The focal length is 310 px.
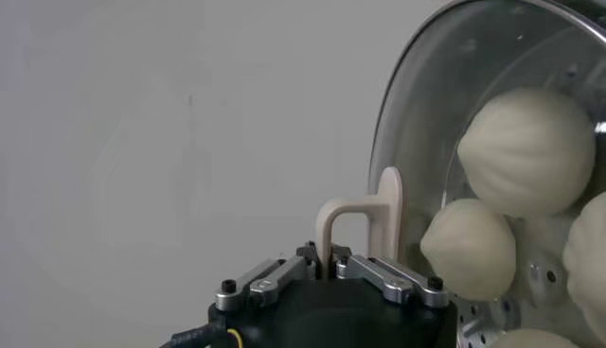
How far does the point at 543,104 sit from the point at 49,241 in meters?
0.621

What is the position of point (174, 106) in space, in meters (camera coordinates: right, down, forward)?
(-0.194, -0.104, 0.459)

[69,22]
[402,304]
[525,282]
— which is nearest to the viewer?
[402,304]

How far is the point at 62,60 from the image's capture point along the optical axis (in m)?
0.451

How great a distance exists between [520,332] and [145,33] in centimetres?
54.1

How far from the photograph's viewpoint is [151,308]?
48.5 cm

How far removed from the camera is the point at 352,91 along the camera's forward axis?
18.08 inches

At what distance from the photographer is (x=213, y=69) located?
17.89 inches

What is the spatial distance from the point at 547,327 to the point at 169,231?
1.504 ft

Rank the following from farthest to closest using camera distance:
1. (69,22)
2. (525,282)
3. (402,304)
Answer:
(69,22)
(525,282)
(402,304)

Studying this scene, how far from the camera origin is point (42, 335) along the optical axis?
0.484m

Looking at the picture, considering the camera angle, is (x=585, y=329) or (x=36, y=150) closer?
(x=585, y=329)

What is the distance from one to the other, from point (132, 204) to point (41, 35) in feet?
0.906

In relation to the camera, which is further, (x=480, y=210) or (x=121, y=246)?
(x=121, y=246)

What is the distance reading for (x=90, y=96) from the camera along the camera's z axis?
45.6cm

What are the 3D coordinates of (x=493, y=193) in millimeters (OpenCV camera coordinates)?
(111, 10, 183)

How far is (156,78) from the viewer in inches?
17.91

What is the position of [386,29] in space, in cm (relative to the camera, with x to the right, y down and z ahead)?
(11.6, -21.1, 44.3)

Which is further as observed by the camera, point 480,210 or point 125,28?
point 125,28

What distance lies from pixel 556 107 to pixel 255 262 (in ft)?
1.377

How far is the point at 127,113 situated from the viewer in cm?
45.9

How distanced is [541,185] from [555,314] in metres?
0.085

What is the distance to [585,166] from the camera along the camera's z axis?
0.154 m
